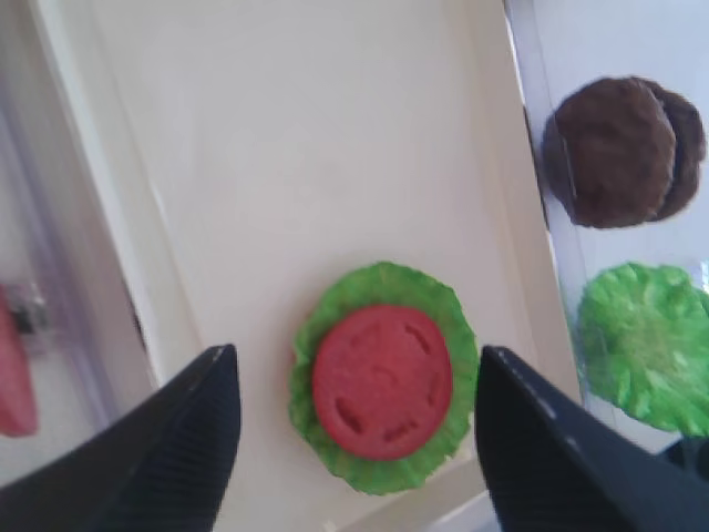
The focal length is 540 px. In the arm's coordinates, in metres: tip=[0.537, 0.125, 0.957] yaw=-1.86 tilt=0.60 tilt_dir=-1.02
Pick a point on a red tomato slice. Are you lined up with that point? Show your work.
Red tomato slice: at (382, 374)
Spot straight below the gripper: (215, 315)
Gap right in the picture: about 0.082 m
Gap up in the picture: about -0.032 m
Picture right, in the arm's axes = (cos(yaw), sin(yaw)) = (cos(-1.86), sin(-1.86)) = (-0.285, -0.958)
Picture up, in the arm's axes = (-sin(yaw), cos(yaw)) = (0.958, -0.285)
Move = gap right * picture right + gap up * picture up = 0.082 * (-0.285, -0.958) + (-0.032) * (0.958, -0.285) = (-0.054, -0.069) m
New position = tip + move = (0.537, 0.125) + (-0.054, -0.069) = (0.483, 0.056) m
Length of the move = sqrt((-0.054)^2 + (-0.069)^2) = 0.088 m
Lined up (within 0.02 m)? 0.088 >= 0.02, so no
